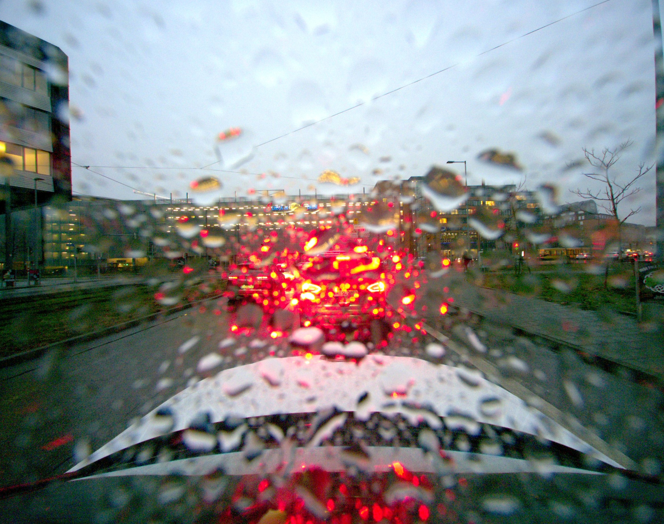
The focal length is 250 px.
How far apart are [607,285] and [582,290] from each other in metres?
0.82

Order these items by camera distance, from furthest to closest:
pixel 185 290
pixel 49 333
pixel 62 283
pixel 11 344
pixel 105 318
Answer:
pixel 62 283 → pixel 185 290 → pixel 105 318 → pixel 49 333 → pixel 11 344

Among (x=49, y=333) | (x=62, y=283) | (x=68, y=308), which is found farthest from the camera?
(x=62, y=283)

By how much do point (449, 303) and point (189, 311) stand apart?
8.55 metres

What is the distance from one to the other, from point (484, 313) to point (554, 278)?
10.1 metres

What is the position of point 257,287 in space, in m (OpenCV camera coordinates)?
(-3.18, 1.05, 9.94)

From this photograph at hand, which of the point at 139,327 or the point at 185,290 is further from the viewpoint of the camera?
the point at 185,290

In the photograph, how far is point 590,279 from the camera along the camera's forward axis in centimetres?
1212

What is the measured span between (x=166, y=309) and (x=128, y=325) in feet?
5.44

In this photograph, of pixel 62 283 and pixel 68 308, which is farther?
pixel 62 283

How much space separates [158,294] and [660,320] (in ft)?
53.6

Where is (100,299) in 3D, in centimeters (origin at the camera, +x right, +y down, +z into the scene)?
(-1007, 165, 1057)

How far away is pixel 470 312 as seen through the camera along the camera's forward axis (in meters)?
7.01

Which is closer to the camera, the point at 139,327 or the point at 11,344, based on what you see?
the point at 11,344

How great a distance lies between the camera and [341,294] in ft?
15.7

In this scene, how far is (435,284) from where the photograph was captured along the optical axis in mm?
13537

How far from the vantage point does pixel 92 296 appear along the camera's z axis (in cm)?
1205

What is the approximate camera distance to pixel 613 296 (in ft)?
24.8

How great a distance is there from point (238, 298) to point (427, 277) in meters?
12.6

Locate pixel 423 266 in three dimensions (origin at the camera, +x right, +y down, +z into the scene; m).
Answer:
(13.12, 0.87, 37.61)

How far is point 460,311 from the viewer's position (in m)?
7.47

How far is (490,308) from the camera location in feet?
23.2

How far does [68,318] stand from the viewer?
6717mm
